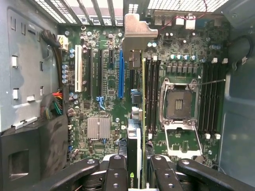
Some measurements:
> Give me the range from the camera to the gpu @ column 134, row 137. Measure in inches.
roughly 4.9 in
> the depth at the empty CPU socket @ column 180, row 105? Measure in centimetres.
roughly 31.3 cm
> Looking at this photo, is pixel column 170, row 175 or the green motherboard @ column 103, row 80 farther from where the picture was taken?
the green motherboard @ column 103, row 80
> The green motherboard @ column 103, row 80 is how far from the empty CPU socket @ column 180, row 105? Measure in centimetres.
roughly 15.9 cm
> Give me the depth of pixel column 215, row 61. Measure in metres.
roughly 0.288 m
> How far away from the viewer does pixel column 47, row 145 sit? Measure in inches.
roughly 8.6 in
